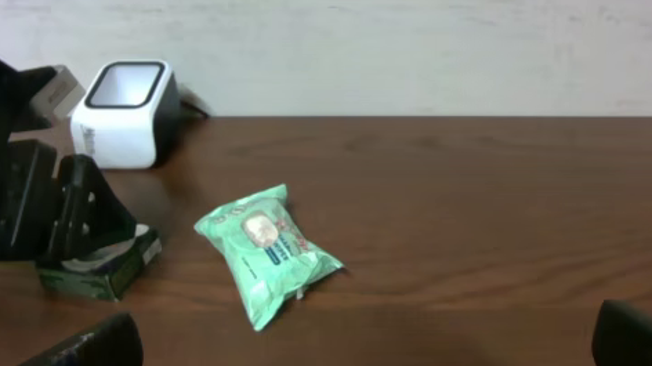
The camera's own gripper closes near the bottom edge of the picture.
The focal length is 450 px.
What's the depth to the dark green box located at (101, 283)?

0.313 meters.

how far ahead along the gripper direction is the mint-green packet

0.191 meters.

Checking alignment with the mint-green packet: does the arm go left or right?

Left.

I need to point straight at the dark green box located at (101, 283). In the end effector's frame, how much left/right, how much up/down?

0.181 meters left and 0.122 meters down.

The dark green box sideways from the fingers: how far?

0.181 meters left.

